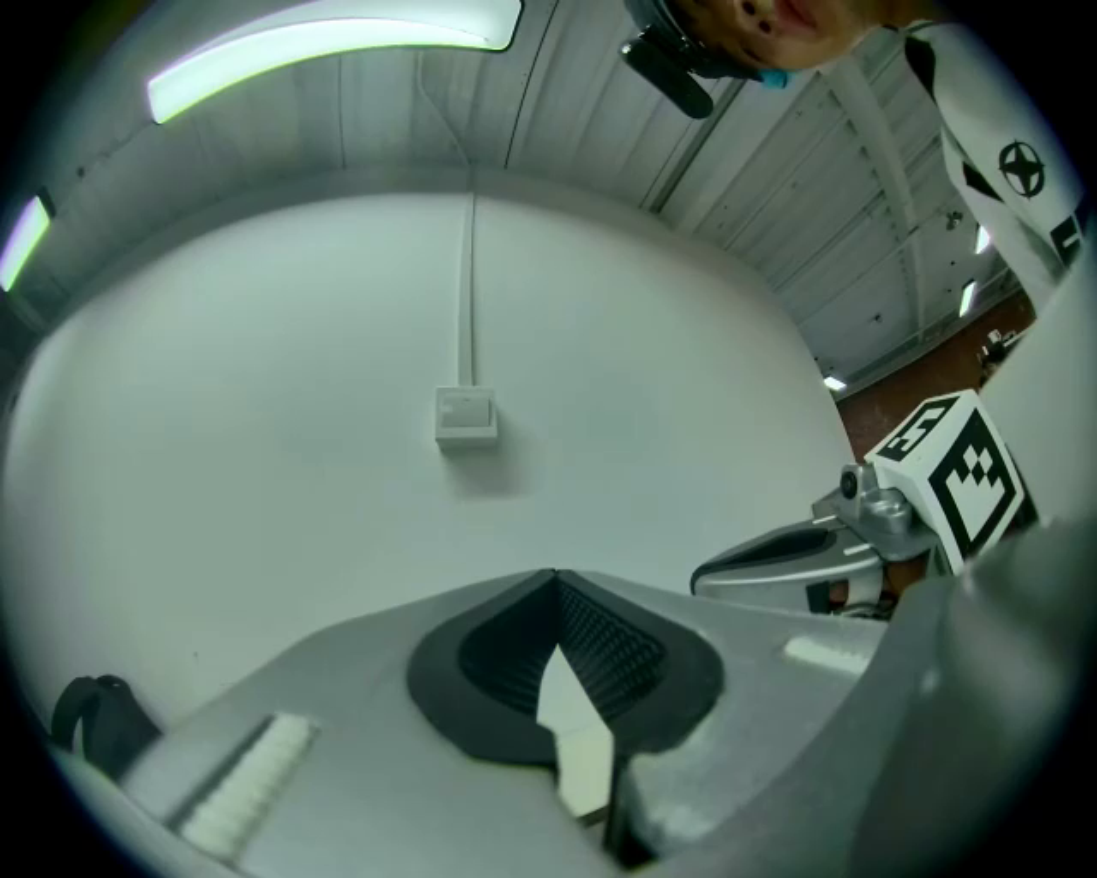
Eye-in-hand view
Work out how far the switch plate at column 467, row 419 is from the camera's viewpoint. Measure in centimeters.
The distance between the lens and the switch plate at column 467, row 419 is 34.2 centimeters.
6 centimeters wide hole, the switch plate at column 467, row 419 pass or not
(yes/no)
no
